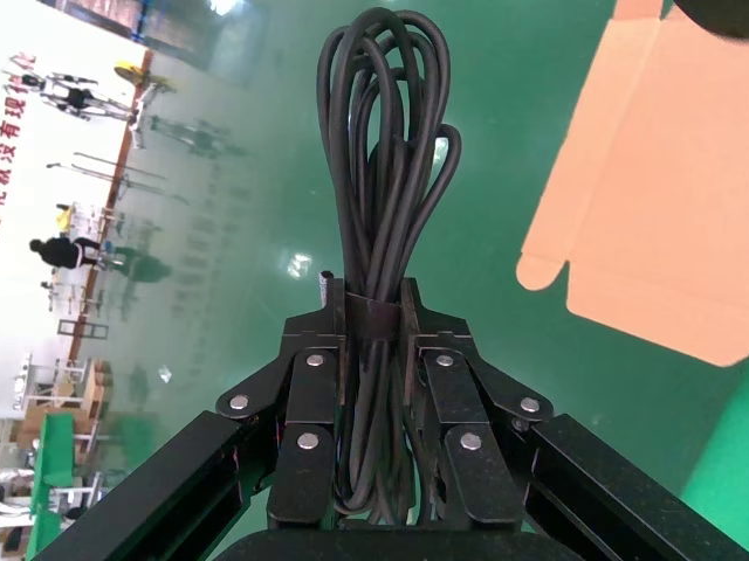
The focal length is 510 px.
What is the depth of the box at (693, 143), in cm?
43.8
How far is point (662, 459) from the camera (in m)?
0.431
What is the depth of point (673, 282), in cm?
43.0
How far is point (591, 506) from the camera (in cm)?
9.0
